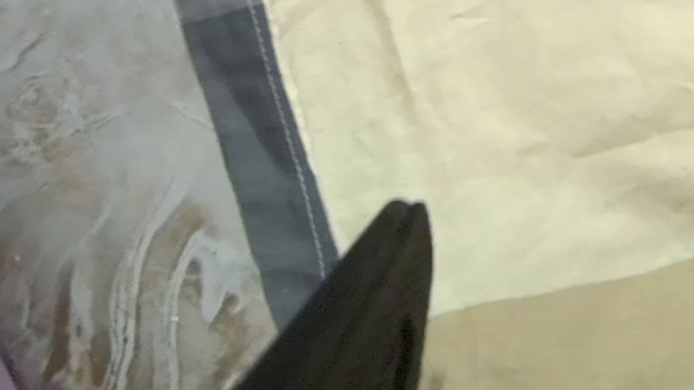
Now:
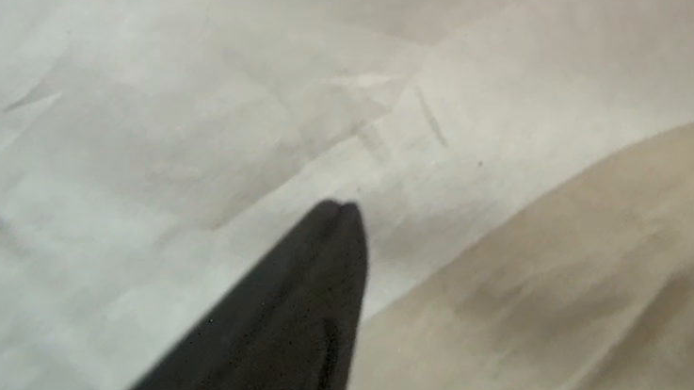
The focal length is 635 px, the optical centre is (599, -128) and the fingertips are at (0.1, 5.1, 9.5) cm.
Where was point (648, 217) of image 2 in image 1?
out of view
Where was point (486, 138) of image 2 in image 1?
out of view
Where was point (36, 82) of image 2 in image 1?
[476, 4]
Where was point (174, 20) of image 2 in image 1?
out of view
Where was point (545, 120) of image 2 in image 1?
out of view
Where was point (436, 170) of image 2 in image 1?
out of view
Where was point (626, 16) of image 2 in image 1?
out of view
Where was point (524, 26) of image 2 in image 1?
out of view
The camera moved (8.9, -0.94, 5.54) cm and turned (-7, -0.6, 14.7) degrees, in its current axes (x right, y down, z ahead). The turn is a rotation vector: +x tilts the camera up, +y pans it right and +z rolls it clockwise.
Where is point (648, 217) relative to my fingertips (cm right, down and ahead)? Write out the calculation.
In image 1: out of view, so can't triangulate
Depth ≈ 13.3 cm
Right of the camera ≈ 1.0 cm
Down from the camera ≈ 6.7 cm
Offset = (right, down, depth) - fingertips = (1.0, 6.7, 13.3) - (0.1, 5.1, 9.5) = (0.9, 1.6, 3.8) cm
Between the fingers? no
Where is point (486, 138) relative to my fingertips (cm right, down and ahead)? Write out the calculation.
In image 1: out of view, so can't triangulate
Depth ≈ 13.2 cm
Right of the camera ≈ -2.4 cm
Down from the camera ≈ 5.2 cm
Offset = (right, down, depth) - fingertips = (-2.4, 5.2, 13.2) - (0.1, 5.1, 9.5) = (-2.5, 0.1, 3.7) cm
Between the fingers? no
